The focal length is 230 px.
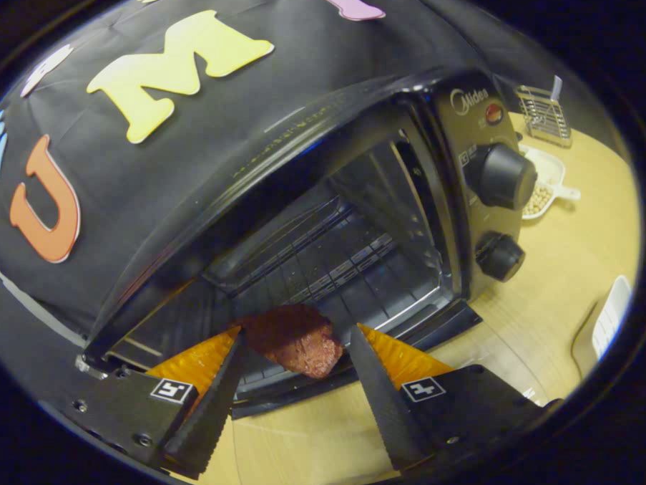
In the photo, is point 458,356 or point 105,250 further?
point 105,250

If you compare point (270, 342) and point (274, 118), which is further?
point (274, 118)

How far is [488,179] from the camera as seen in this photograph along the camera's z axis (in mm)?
78

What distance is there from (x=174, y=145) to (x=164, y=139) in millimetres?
30

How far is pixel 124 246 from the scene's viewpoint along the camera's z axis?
358 mm

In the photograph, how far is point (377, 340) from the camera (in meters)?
0.123

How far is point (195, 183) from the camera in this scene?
0.372 meters

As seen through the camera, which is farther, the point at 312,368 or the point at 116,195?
the point at 116,195

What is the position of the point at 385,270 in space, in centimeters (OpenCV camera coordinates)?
(6.0, 3.0, 21.1)

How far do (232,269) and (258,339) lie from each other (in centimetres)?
17.3

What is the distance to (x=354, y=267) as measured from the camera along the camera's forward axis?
0.234 m

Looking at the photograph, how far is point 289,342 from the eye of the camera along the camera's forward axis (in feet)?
0.524

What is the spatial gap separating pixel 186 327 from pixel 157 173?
33.9 cm

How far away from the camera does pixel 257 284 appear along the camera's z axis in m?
0.290

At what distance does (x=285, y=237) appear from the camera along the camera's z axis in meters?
0.318

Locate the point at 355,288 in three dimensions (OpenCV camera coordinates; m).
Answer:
(0.031, 0.050, 0.214)

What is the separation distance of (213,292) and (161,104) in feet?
1.386

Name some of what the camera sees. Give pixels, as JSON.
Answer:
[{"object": "table", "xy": [552, 279]}, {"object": "wire rack", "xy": [323, 266]}, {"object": "small wire basket", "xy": [544, 114]}, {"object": "black toaster oven", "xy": [338, 114]}]
